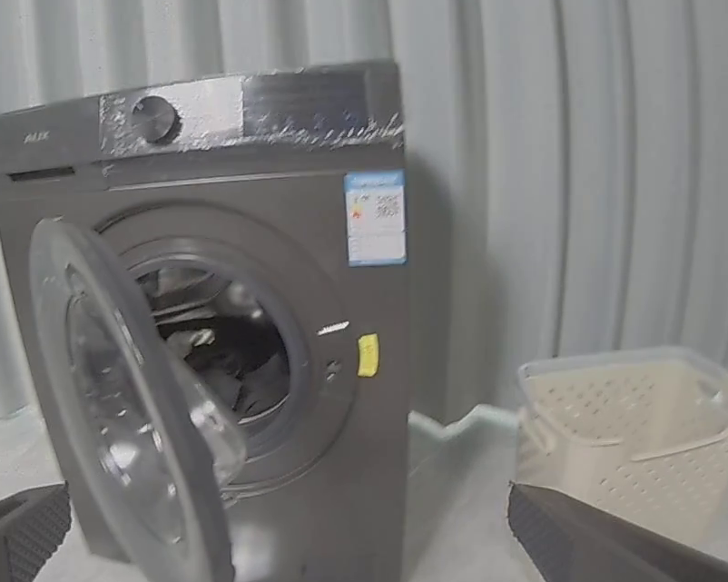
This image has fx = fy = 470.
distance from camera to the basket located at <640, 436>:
36 inches
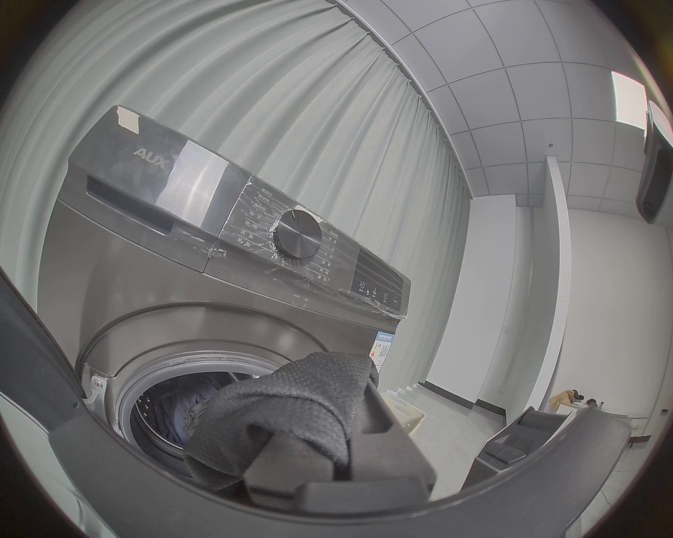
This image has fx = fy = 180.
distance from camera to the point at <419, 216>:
54 inches
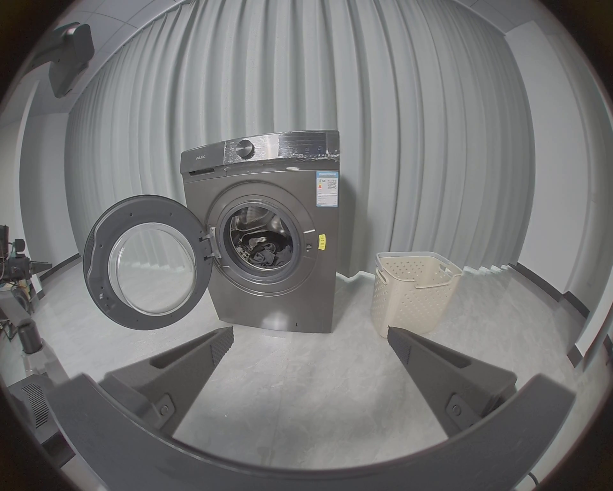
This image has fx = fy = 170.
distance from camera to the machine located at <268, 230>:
35 inches
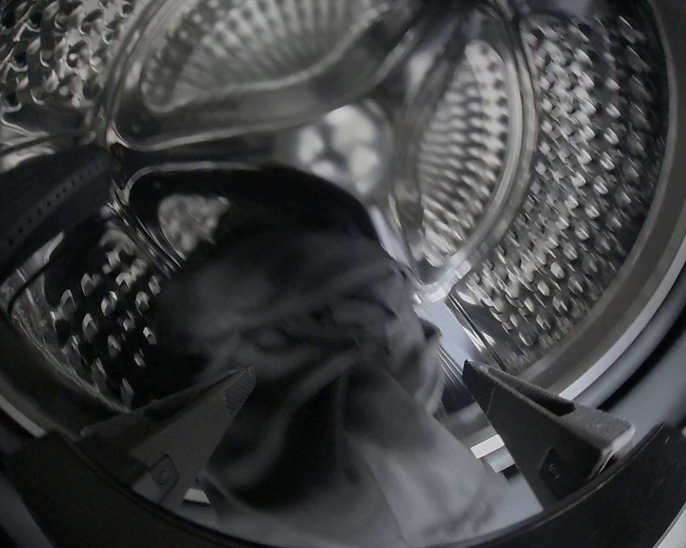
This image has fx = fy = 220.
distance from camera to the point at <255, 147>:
6 inches
